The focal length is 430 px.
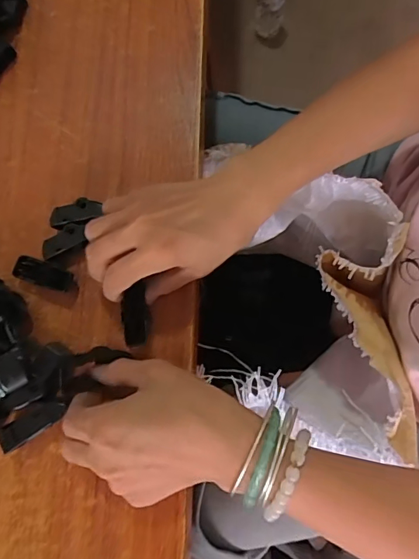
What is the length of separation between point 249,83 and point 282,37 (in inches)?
6.84

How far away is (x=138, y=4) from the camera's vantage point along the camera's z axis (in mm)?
366

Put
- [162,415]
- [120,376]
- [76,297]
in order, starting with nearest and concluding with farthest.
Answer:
[162,415]
[120,376]
[76,297]

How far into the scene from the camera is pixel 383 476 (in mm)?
285

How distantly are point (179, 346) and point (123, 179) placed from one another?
0.473ft

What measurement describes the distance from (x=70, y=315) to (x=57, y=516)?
135 millimetres

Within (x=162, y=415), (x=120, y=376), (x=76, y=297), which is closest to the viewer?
(x=162, y=415)

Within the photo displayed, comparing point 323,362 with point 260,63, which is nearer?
point 323,362

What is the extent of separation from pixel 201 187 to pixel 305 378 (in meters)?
0.279

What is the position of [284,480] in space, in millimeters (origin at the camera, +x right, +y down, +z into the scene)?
(42, 107, 260)

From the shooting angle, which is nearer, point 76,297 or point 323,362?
point 76,297

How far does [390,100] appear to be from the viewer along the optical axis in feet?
0.907

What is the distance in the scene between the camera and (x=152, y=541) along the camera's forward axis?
1.086 ft

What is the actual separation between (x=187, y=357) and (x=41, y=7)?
0.343 meters

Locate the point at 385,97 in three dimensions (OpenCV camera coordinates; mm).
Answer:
(121, -125, 274)

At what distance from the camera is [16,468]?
344 millimetres

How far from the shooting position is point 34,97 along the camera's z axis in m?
0.367

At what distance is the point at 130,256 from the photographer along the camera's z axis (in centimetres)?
28.5

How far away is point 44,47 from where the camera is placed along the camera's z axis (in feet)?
1.228

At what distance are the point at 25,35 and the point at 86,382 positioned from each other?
0.308 m

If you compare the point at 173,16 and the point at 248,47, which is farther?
the point at 248,47

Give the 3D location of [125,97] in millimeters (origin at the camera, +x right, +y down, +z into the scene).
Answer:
(-74, -161, 362)

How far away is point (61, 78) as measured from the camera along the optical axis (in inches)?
14.49
